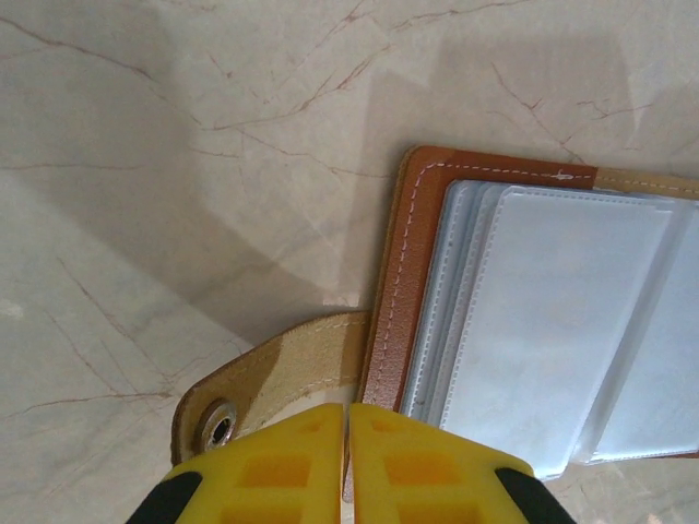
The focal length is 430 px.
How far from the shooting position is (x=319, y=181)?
9.1 cm

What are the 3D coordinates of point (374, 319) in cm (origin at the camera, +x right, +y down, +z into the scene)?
(0.8, 1.4, 10.6)

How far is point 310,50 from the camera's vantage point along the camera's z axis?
8.1 cm

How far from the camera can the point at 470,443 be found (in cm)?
7.0

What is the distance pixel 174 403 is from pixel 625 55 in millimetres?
139

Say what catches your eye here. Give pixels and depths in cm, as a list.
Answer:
- card holder [389,273]: 10.1 cm

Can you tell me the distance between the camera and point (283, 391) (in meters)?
0.104

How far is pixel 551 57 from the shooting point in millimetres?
99

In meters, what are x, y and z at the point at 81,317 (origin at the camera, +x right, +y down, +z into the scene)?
(-0.052, 0.011, 0.085)

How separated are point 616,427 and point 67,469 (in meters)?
0.166

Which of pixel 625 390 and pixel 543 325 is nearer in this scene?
pixel 543 325

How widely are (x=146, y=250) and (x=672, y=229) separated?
13.5cm

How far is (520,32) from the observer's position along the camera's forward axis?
94 mm

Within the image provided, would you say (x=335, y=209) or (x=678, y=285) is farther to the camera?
(x=678, y=285)

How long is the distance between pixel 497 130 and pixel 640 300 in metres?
0.072

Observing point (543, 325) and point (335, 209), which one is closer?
point (335, 209)

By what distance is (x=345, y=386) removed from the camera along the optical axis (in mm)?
114

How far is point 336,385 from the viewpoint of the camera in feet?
0.370
